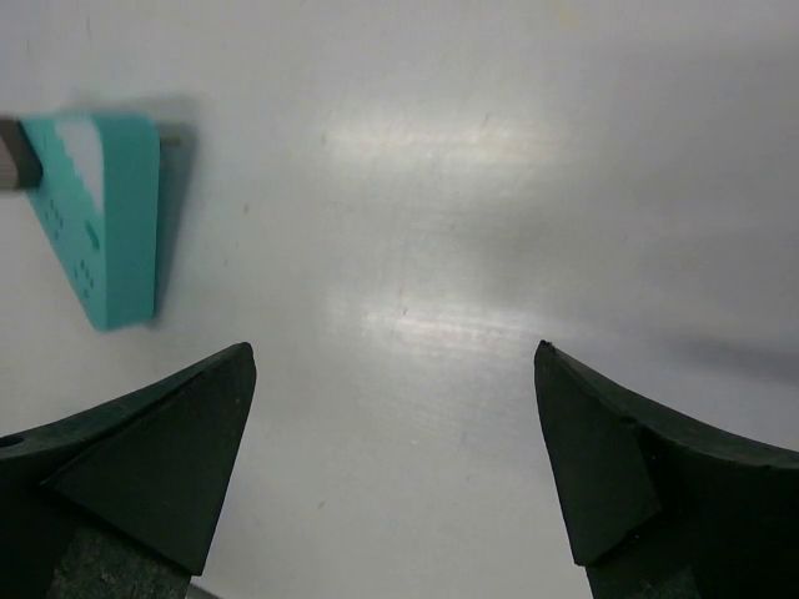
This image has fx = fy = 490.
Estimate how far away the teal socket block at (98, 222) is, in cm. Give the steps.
True size ~ 12.6 cm
Opposite edges: (89, 113), (107, 329)
Size in the image = sqrt((107 - 89)**2 + (329 - 113)**2) = 217 px
Depth = focal length * true size / size in the image = 490 * 12.6 / 217 = 28.5 cm
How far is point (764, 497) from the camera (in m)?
0.05
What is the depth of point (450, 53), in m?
0.21
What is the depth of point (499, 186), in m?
0.21
